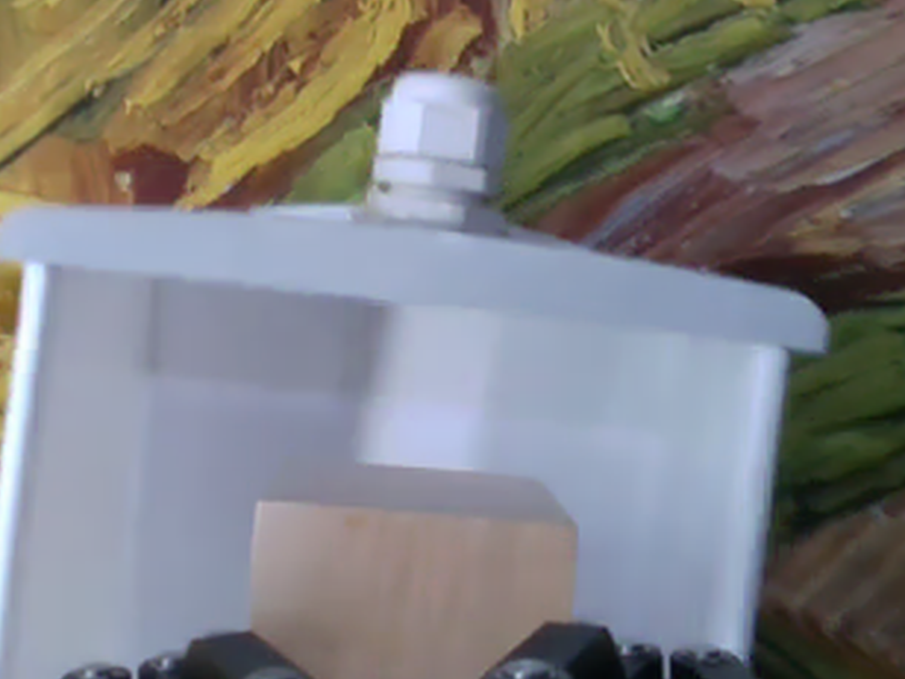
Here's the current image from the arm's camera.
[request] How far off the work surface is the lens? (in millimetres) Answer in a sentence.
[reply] It's 451 millimeters up.
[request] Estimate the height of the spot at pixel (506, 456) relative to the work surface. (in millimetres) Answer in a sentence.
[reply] It's 105 millimeters up.
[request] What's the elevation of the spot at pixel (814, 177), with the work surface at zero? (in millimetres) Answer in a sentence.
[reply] It's 0 millimeters up.
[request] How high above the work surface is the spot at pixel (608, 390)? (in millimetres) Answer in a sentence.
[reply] Its height is 107 millimeters.
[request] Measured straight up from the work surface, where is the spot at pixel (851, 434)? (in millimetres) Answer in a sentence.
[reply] Its height is 0 millimeters.
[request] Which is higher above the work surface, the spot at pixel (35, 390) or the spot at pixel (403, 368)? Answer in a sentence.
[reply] It's the spot at pixel (35, 390).
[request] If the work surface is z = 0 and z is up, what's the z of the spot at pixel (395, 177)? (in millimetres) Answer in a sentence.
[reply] It's 159 millimeters up.
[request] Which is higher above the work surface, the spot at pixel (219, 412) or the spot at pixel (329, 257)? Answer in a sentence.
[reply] It's the spot at pixel (329, 257).
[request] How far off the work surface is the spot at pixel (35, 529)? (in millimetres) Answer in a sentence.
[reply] Its height is 169 millimeters.
